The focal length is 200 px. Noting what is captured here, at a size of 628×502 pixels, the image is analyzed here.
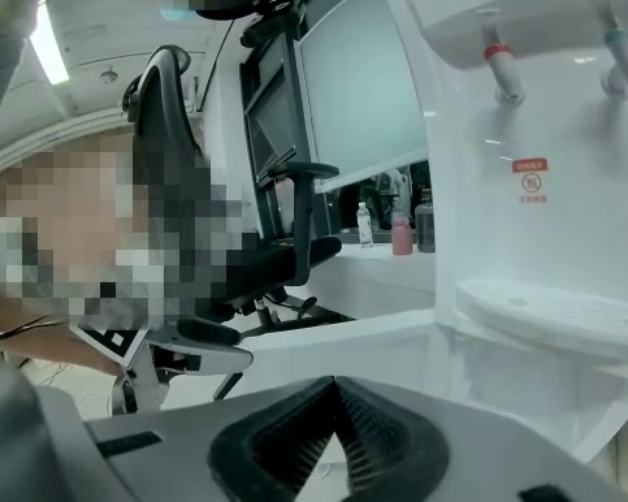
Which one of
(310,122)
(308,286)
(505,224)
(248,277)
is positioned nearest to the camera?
(505,224)

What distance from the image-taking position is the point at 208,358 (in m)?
0.18

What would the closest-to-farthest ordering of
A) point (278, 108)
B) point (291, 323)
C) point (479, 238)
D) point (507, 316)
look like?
point (507, 316) < point (479, 238) < point (291, 323) < point (278, 108)

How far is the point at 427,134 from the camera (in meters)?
0.17

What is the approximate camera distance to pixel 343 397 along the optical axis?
8.6 cm

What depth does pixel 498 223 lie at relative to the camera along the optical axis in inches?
5.78

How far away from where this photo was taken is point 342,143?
1.09m

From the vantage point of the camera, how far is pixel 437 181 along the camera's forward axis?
175mm

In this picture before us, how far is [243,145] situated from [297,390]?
2277mm

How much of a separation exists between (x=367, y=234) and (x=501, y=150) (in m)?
0.79

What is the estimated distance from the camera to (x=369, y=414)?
0.214ft

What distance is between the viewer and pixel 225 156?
1820mm

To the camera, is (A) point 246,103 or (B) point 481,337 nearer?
(B) point 481,337

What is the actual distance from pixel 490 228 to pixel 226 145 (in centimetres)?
221.9

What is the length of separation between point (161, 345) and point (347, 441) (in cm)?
18.9

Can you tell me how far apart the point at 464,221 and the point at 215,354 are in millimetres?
299

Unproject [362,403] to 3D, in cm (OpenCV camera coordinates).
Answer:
(2.1, 7.0, 7.2)

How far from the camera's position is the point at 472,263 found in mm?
169

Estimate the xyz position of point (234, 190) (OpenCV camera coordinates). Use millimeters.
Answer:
(-791, -608, 1902)

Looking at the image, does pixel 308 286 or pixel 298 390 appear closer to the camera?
pixel 298 390

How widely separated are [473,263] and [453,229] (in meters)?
0.04

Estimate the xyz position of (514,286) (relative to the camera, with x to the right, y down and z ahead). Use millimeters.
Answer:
(198, 30, 134)

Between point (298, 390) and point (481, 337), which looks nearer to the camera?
point (298, 390)
